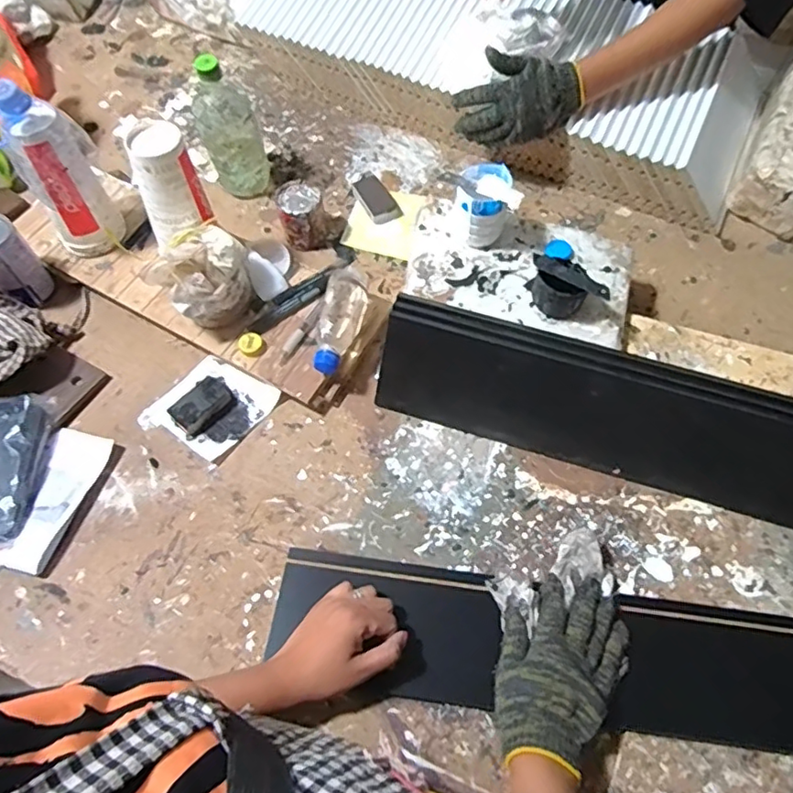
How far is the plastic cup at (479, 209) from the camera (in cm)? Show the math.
Endpoints: (489, 162), (474, 248)
True size ≈ 10.7 cm
Size in pixels = sqrt((489 - 474)^2 + (248 - 162)^2) = 87 px
Focal length ≈ 580 px
Distance = focal length * true size / size in pixels = 580 * 10.7 / 87 = 71.3 cm
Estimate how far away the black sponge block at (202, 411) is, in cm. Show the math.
Endpoints: (175, 425), (226, 384)
True size ≈ 8.3 cm
Size in pixels = sqrt((226 - 175)^2 + (425 - 384)^2) = 65 px
Distance = focal length * true size / size in pixels = 580 * 8.3 / 65 = 74.1 cm
